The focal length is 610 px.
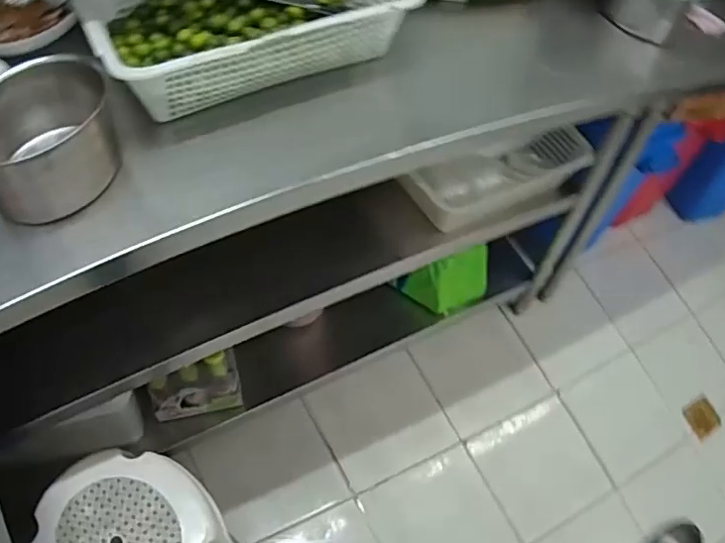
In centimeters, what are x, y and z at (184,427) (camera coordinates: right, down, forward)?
(-37.5, 32.2, 121.4)

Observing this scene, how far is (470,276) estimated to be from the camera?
4.571 ft

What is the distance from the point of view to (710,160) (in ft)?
5.144

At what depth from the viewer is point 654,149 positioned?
3.980 ft

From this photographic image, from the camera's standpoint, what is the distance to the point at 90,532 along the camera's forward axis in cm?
81.7

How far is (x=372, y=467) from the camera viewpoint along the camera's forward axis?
1.350 m

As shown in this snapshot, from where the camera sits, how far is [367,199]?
3.746 feet

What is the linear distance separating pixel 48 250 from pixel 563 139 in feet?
3.242

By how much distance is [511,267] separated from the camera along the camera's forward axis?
145.6 cm

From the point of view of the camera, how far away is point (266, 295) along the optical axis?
1.021 metres

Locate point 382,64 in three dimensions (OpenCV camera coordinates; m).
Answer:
(0.030, -0.314, 0.885)

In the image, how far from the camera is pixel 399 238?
3.655ft

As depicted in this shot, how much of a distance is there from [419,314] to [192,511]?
0.722 meters

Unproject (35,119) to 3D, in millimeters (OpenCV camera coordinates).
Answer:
(-395, -202, 660)
